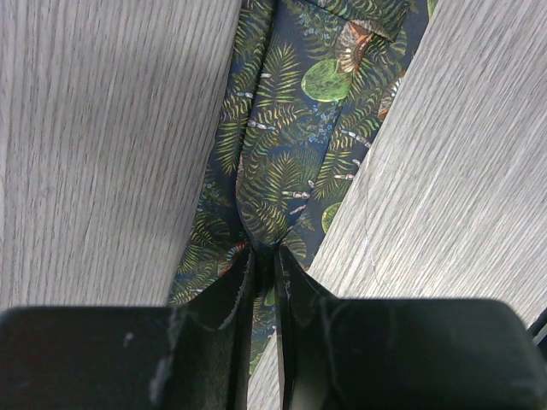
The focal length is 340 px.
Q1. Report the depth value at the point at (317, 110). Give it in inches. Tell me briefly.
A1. About 4.9 inches from the camera.

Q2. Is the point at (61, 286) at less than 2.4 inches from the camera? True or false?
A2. false

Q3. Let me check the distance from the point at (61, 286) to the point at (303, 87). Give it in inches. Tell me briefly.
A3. ~5.3 inches

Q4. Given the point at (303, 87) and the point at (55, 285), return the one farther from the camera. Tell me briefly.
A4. The farther one is the point at (55, 285).

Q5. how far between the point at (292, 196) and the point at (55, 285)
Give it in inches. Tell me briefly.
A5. That's roughly 4.4 inches.

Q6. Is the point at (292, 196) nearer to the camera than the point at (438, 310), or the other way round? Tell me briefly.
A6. That would be the point at (438, 310).

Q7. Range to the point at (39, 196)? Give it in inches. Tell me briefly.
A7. 5.1 inches.

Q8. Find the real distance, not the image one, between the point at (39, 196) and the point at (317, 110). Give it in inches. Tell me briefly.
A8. It's about 4.4 inches.

